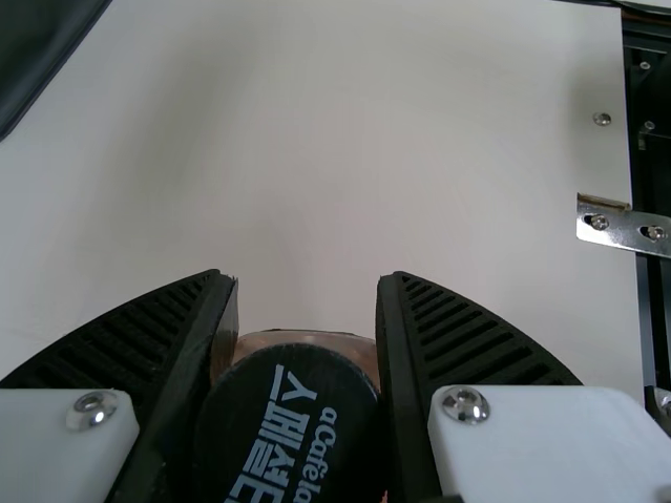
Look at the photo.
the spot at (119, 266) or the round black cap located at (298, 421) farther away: spot at (119, 266)
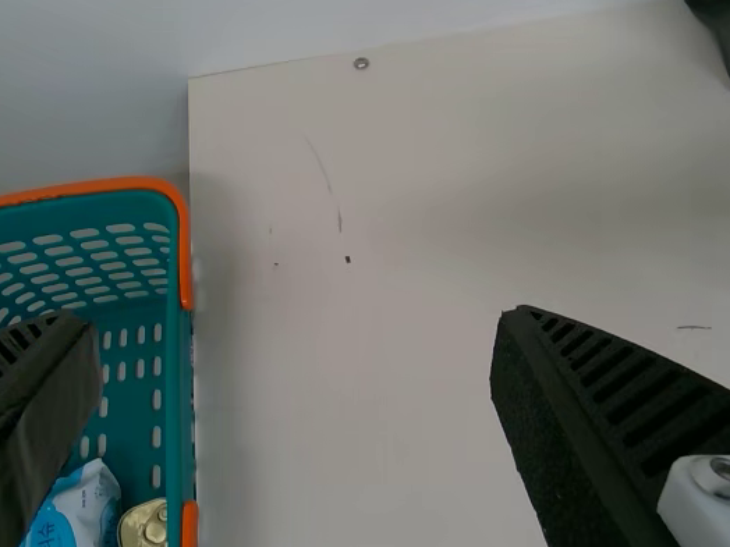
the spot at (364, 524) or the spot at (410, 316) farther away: spot at (410, 316)
